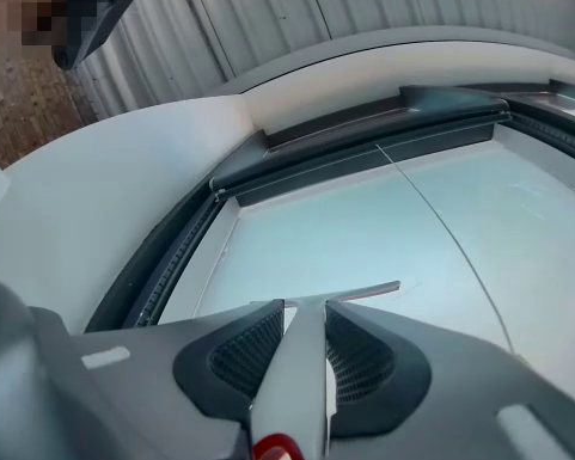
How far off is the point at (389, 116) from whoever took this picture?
31.3 inches
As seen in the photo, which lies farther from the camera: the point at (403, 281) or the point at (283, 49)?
the point at (283, 49)
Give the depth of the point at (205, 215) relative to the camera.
15.3 inches
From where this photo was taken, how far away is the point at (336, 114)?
36.6 inches
